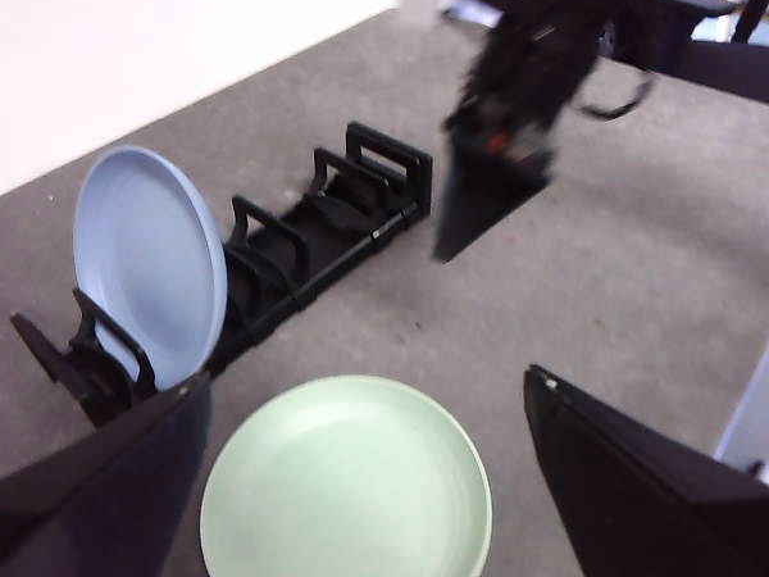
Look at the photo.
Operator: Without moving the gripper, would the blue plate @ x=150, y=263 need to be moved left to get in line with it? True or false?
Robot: False
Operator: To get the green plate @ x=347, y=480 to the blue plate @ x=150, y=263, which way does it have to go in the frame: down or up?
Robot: Up
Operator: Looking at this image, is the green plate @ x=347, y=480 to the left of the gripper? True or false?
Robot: True
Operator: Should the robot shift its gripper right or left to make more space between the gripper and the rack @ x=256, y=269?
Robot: Right
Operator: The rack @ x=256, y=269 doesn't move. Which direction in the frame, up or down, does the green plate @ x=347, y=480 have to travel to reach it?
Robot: Up
